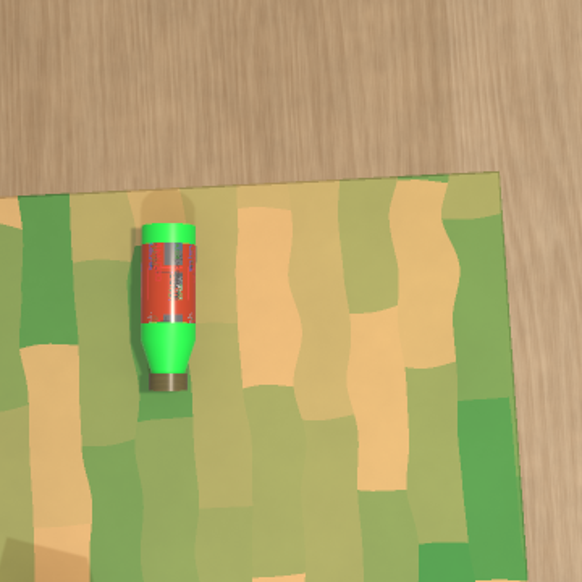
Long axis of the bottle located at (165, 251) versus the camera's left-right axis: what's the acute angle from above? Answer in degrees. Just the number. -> 90
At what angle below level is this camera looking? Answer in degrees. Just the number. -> 85
